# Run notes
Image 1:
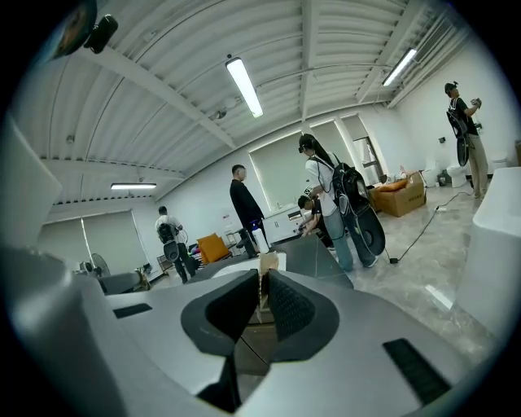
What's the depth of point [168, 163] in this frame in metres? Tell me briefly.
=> 2.58 metres from the camera.
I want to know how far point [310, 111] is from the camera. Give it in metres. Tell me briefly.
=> About 2.48 metres.
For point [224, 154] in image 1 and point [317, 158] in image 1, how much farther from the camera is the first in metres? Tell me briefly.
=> Roughly 2.09 metres farther from the camera.
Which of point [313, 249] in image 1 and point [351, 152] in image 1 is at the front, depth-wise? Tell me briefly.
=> Point [313, 249] in image 1 sits closer.
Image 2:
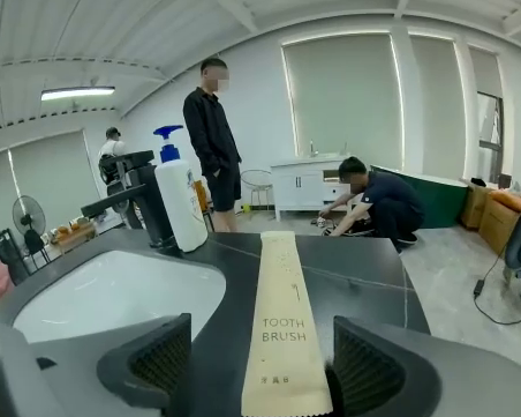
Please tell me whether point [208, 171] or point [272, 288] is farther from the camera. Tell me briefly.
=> I'd go with point [208, 171].
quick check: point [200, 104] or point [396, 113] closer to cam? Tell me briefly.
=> Point [200, 104].
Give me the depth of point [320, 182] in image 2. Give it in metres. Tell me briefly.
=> Its depth is about 2.07 metres.
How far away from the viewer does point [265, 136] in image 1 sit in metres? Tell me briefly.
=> Somewhere near 3.11 metres.
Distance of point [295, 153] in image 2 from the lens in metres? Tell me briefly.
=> I'd say 2.65 metres.
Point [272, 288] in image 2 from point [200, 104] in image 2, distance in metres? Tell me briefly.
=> They're about 1.39 metres apart.
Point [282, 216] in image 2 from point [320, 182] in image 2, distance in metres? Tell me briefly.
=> The distance is about 0.79 metres.
